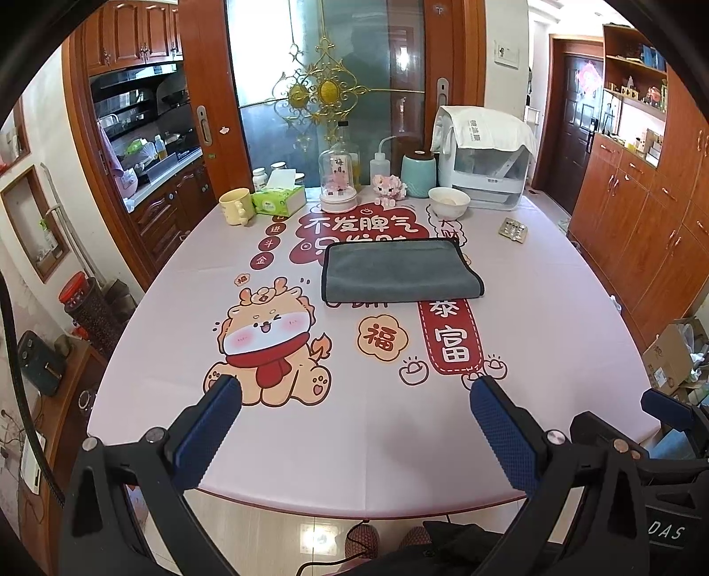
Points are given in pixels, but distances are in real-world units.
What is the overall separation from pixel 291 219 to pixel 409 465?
648 mm

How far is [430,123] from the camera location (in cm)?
70.5

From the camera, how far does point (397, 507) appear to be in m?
0.26

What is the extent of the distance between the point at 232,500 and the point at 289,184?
2.429ft

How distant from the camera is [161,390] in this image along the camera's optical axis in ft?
1.21

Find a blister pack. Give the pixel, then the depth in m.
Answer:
(513, 230), 0.638 m

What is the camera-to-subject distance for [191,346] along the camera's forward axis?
0.43m

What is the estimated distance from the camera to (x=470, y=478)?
0.27 m

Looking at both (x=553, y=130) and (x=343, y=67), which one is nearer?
(x=343, y=67)

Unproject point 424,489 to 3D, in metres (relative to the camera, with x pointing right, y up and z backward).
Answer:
(0.088, -0.233, -0.268)

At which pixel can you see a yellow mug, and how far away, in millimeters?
(236, 206), 661 millimeters

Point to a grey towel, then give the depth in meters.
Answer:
(400,270), 0.521 meters

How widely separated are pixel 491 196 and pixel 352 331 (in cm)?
60.3

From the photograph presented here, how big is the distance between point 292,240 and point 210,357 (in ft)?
1.14

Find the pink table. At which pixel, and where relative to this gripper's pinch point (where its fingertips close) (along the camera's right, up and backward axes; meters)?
(553, 318), offset (0.396, 0.000, -0.300)

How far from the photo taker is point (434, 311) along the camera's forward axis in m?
0.47

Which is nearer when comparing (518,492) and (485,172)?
(518,492)

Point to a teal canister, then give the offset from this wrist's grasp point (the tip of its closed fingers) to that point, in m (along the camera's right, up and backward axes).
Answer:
[418, 175], offset (0.194, 0.400, -0.594)

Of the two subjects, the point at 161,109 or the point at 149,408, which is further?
the point at 161,109

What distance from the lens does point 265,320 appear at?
470mm

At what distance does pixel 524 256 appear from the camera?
0.56 metres

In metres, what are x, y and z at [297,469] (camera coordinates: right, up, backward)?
(-0.070, -0.215, -0.295)

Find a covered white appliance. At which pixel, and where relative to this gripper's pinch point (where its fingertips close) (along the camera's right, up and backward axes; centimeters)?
[483, 164], offset (36.3, 41.3, -49.4)
